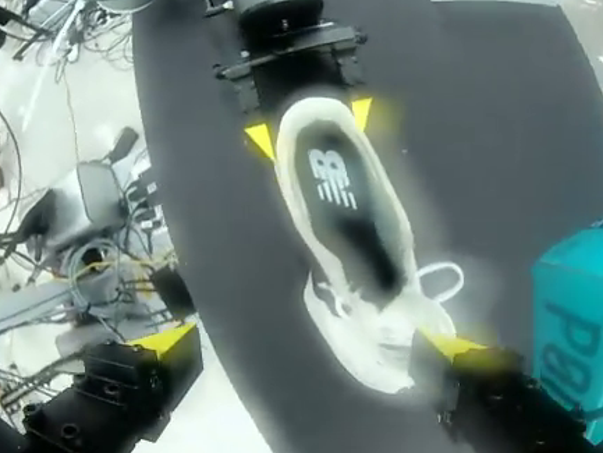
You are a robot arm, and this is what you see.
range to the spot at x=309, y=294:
0.285 m
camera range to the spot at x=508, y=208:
0.284 m
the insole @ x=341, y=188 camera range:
0.254 m
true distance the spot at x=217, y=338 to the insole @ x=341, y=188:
0.216 m
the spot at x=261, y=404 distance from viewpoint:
0.318 m
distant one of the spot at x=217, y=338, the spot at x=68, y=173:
the spot at x=68, y=173
